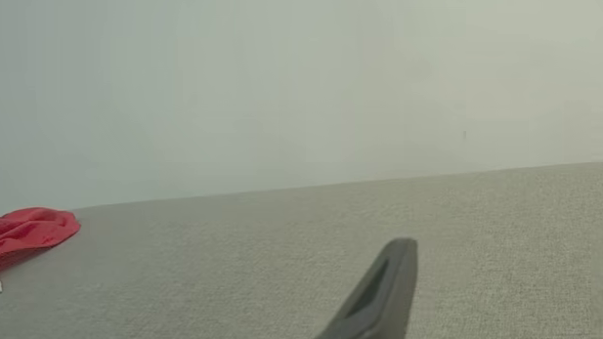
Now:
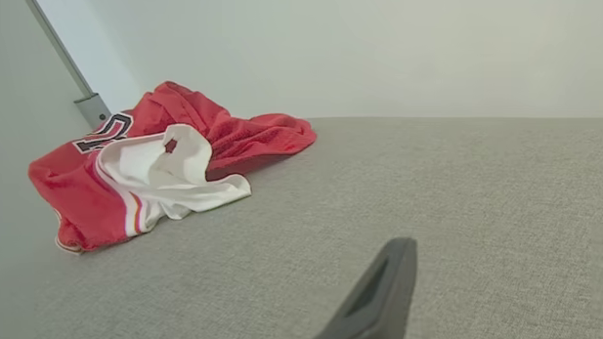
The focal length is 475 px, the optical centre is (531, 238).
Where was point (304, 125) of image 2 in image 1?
[66, 217]
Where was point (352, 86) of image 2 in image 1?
[128, 172]
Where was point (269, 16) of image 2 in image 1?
[25, 108]
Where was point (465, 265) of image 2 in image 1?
[212, 318]
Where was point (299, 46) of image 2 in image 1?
[63, 136]
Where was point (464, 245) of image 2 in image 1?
[214, 303]
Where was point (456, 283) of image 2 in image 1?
[202, 334]
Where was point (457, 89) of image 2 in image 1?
[242, 167]
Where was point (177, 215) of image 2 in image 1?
out of view
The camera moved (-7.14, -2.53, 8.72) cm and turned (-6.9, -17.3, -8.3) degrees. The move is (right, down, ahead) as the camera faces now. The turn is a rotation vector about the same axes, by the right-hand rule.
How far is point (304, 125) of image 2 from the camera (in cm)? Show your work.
Same point in image 1: (66, 217)
Lens distortion: too large to triangulate
Depth by eye: about 51.9 cm
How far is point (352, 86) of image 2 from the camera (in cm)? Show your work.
Same point in image 1: (128, 172)
Lens distortion: too large to triangulate
Depth by eye: about 72.8 cm
